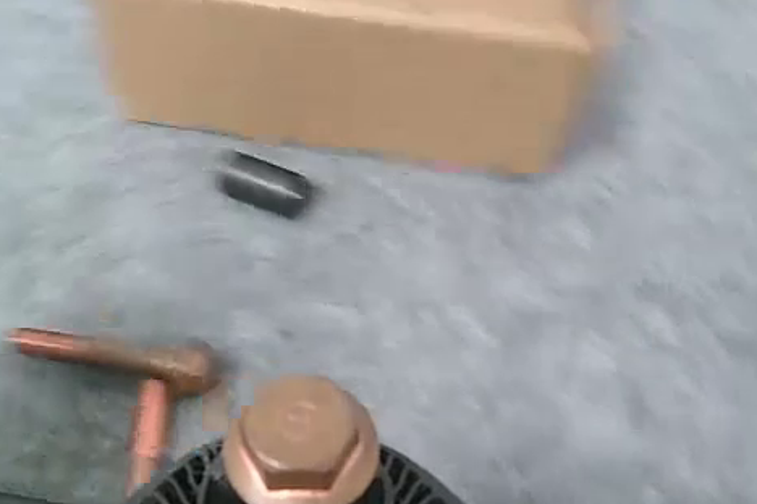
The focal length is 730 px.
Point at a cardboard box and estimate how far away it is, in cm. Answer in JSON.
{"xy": [452, 52], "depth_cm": 26.1}
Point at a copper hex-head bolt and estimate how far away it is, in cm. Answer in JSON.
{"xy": [301, 448], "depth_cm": 10.3}
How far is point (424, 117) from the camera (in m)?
0.29
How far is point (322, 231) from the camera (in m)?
0.29
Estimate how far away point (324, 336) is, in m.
0.27
